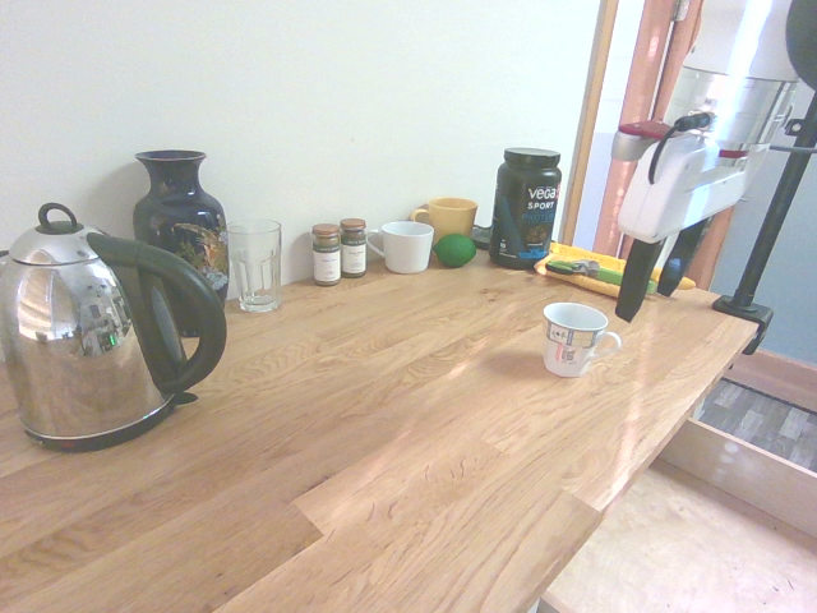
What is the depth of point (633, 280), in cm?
47.4
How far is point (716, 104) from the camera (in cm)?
39.2
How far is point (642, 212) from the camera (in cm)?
40.3
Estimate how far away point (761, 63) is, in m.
0.371
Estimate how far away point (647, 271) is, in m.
0.459
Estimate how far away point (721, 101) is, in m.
0.390
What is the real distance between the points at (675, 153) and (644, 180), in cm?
2.9
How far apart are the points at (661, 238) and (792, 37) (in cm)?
17.0
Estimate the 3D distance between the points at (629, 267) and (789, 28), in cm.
21.4
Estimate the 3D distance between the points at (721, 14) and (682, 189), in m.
0.130
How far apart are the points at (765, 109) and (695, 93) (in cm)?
5.1
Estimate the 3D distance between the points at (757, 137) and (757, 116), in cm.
1.7
